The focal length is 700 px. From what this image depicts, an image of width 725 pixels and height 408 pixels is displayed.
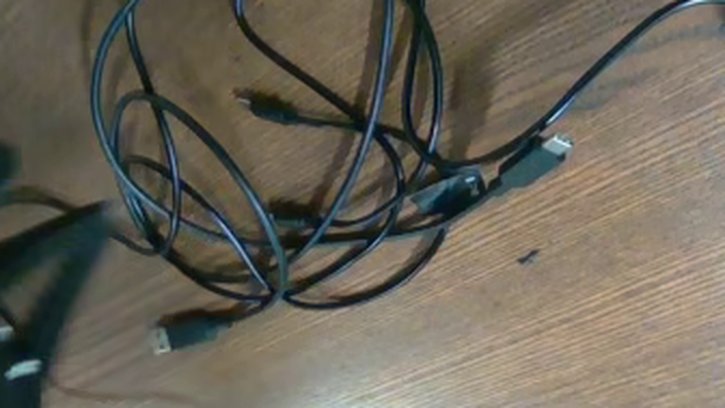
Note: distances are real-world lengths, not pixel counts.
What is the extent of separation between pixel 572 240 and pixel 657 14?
0.295 feet

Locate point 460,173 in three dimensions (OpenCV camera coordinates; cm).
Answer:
(4.0, -1.2, 28.3)

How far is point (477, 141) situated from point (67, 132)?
0.202m

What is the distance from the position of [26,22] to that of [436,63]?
19.8cm

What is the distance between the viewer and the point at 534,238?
28.4 centimetres

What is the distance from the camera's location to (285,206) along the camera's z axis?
317mm

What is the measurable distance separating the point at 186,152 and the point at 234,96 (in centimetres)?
3.9

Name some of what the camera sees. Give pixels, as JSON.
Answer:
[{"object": "cables", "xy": [283, 117]}]

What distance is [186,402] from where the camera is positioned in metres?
0.379

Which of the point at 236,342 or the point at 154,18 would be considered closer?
the point at 154,18

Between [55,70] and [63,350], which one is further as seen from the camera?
[63,350]

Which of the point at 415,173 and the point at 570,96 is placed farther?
the point at 415,173

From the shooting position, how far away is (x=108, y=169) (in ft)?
1.124

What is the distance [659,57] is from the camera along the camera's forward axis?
0.247 m

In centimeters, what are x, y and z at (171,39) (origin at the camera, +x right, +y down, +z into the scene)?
(-8.4, -7.2, 30.8)

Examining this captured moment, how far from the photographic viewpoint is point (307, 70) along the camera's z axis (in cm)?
29.2

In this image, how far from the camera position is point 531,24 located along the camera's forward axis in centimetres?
25.7

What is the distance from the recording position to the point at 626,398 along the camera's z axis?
29.4 cm
